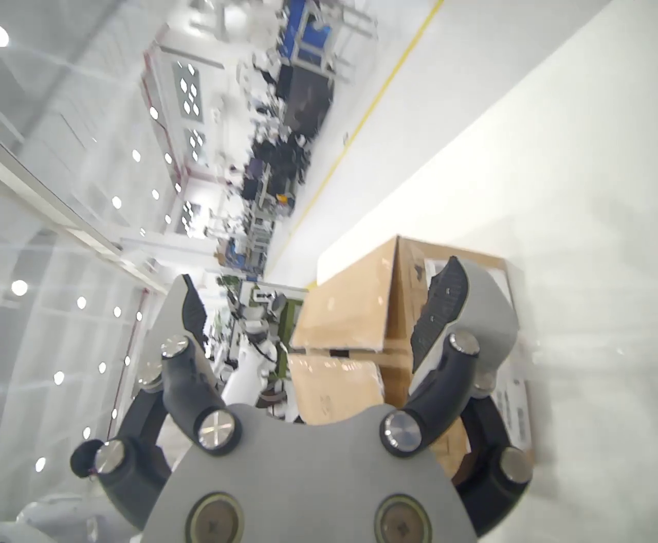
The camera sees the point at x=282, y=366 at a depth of 188.6 cm.
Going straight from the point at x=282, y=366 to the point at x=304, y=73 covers 367.3 cm.
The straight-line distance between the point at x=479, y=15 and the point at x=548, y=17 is 50.6 cm.
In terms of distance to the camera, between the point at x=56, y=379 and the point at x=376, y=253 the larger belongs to the point at x=56, y=379.
